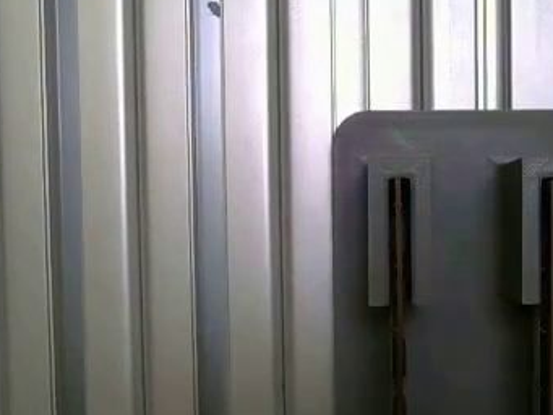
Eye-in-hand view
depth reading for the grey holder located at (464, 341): 16.5 centimeters
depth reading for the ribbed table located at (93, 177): 18.7 centimeters
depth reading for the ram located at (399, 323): 15.8 centimeters
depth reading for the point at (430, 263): 15.6 centimeters
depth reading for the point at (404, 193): 15.5 centimeters
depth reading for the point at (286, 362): 17.8 centimeters
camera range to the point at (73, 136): 18.8 centimeters
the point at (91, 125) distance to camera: 18.7 centimeters
